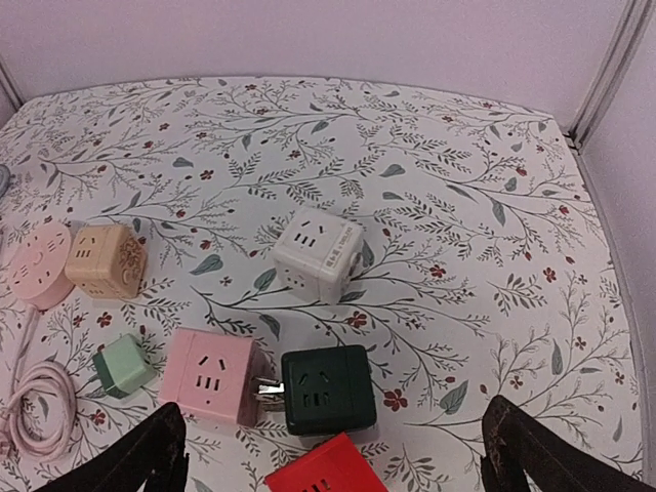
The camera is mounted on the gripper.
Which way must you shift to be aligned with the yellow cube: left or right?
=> left
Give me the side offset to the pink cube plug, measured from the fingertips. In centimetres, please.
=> left: 7.8
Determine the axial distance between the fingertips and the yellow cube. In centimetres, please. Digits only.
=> 16.6
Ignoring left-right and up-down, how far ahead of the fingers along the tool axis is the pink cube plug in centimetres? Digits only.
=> 9.3
